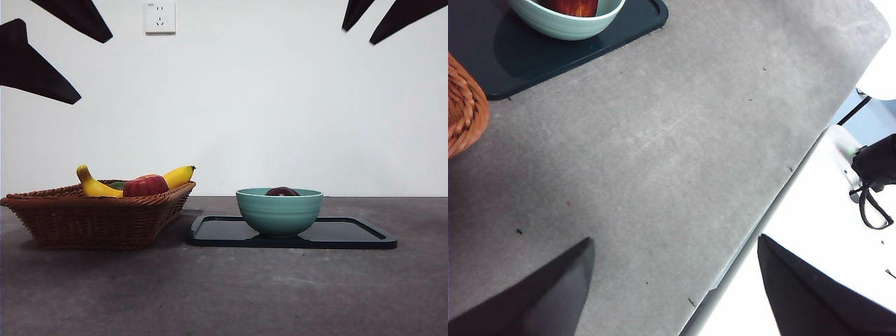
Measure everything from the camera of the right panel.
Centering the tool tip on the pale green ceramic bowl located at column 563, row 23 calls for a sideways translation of 10.2cm left.
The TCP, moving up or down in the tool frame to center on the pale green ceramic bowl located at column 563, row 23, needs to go 9.3cm up.
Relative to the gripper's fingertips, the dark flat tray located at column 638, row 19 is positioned 4.9cm left, 10.5cm up and 32.6cm forward.
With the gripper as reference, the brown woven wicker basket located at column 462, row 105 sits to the left.
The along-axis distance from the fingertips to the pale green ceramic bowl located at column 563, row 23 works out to 20.8cm.
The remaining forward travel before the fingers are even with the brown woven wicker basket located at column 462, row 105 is 10.8cm.
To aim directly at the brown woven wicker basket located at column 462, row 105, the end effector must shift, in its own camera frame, up.
